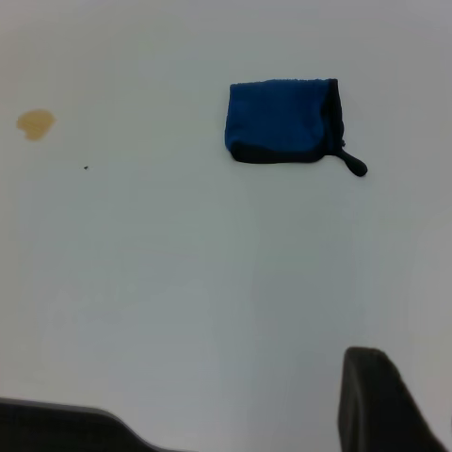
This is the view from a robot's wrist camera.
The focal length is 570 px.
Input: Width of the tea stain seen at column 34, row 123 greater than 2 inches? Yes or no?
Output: No
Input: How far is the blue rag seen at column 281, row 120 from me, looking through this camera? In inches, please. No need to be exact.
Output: Looks like 24 inches.
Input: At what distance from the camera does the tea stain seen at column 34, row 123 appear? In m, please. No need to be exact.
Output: About 0.64 metres.
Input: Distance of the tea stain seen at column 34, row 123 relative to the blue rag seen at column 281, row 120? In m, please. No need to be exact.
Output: It comes to 0.27 metres.
